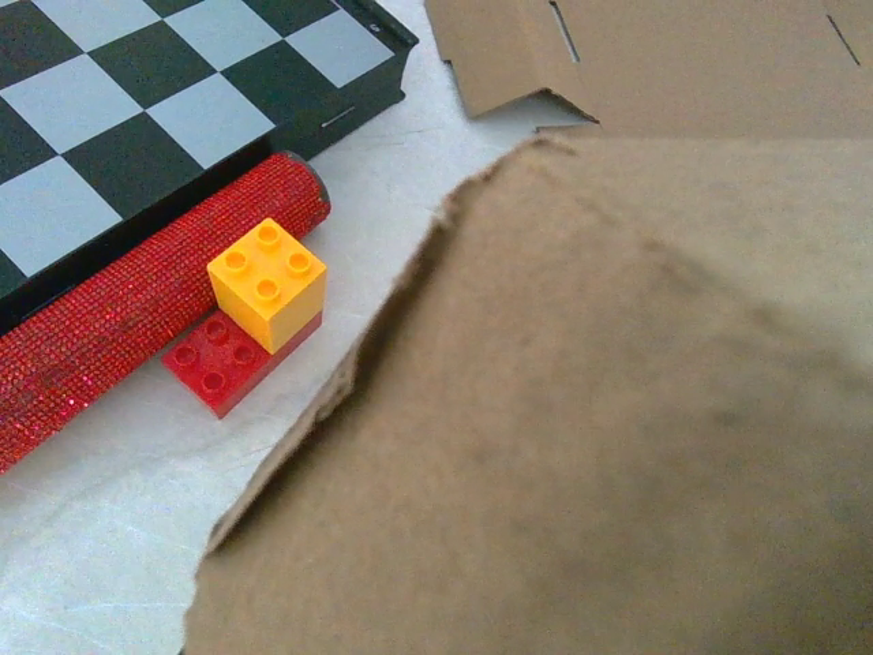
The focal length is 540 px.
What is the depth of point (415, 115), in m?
0.320
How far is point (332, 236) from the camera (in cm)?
27.6
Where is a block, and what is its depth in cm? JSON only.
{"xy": [268, 280], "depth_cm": 19.5}
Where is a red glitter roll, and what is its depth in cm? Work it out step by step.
Position in the image: (101, 330)
Edges: (112, 264), (171, 341)
Span in the image = sqrt((171 - 112)^2 + (341 - 264)^2) = 97 px
Real span ≈ 3.7 cm
Depth = focal length * real span / span in the image = 540 * 3.7 / 97 = 20.6 cm
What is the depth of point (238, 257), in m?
0.197
